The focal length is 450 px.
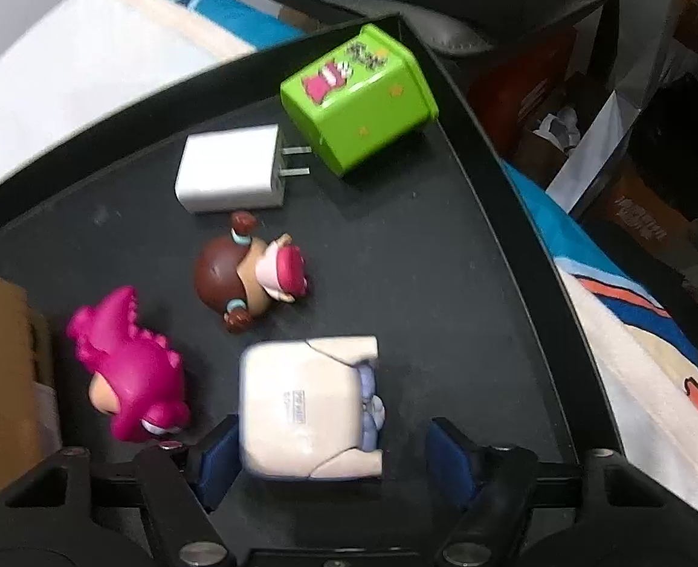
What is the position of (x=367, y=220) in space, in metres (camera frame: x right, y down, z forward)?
(0.008, -0.028, 0.198)

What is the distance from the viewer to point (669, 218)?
1.537 feet

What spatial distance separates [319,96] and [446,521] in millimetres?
170

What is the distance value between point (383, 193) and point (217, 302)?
89 mm

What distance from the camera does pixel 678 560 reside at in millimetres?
43

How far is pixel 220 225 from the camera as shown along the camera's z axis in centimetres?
20.7

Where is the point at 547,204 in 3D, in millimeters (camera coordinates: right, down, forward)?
(98, -40, 205)

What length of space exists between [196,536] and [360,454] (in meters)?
0.071

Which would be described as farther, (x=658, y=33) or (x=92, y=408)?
(x=658, y=33)

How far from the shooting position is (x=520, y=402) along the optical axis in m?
0.160

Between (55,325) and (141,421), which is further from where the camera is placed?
(55,325)

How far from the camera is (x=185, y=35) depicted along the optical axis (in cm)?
27.4

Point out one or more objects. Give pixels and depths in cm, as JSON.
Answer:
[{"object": "green cube", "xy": [355, 96], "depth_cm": 16.8}, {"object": "white charger", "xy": [231, 169], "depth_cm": 19.3}, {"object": "patterned blanket", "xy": [657, 377], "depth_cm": 15.0}, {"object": "cream block toy", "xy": [306, 407], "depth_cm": 12.8}, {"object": "black tray", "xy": [445, 293], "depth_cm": 18.1}, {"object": "brown-haired doll", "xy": [252, 278], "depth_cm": 16.8}]

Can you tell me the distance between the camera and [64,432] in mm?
177

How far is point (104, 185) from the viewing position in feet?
0.758

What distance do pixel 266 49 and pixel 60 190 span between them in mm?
152

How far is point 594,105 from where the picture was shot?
1.849ft

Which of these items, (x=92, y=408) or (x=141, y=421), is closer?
(x=141, y=421)
